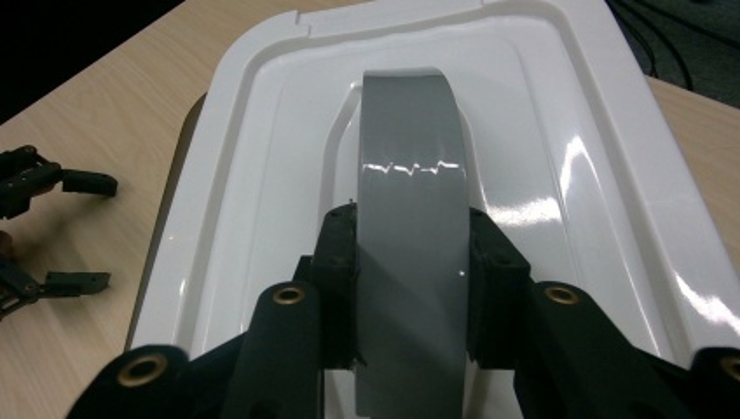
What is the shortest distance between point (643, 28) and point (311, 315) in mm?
1553

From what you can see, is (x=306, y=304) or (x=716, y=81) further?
(x=716, y=81)

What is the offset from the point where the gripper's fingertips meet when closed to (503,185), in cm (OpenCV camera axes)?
(3.3, -1.4, 0.7)

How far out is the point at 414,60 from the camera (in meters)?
0.166

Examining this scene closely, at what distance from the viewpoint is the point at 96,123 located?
0.409m

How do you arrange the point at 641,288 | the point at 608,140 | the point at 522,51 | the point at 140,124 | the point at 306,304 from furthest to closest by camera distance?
1. the point at 140,124
2. the point at 522,51
3. the point at 608,140
4. the point at 641,288
5. the point at 306,304

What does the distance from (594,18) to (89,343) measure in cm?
37.6

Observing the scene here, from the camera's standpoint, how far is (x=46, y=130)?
41.6cm

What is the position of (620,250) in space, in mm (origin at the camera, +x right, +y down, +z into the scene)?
(64, 10, 95)

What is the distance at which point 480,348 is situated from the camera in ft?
0.247

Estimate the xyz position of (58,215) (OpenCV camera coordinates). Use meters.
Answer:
(-0.293, 0.006, 0.354)

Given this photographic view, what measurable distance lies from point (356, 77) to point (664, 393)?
15.0 cm

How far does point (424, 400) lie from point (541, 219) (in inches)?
2.34

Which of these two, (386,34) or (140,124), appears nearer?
(386,34)

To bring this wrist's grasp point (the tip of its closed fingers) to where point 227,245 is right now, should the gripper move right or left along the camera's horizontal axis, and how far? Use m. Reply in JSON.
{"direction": "left", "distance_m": 0.056}

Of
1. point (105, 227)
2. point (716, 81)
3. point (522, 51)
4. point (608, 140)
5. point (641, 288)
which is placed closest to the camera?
point (641, 288)

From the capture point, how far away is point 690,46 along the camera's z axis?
3.736ft

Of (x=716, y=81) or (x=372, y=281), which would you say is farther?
(x=716, y=81)

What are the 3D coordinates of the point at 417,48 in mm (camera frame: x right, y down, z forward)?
(22, -71, 168)

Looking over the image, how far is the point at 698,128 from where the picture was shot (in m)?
0.302

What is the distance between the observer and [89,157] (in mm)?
384

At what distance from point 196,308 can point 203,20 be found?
476 mm

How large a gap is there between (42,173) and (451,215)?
0.371 metres

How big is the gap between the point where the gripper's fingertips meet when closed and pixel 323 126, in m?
0.065

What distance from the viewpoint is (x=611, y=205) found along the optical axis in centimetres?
10.2

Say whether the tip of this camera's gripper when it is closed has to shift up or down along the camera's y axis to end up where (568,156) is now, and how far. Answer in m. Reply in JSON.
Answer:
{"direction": "up", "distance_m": 0.023}

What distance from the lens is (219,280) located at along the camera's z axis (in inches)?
4.59
